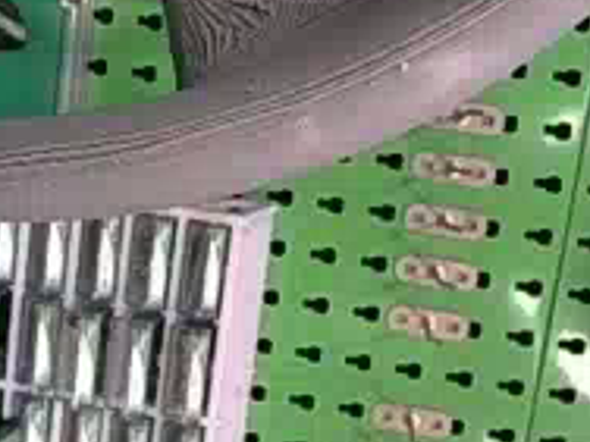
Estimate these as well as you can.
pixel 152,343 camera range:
51.6 cm.
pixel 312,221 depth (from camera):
65.9 cm.
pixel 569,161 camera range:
62.2 cm.
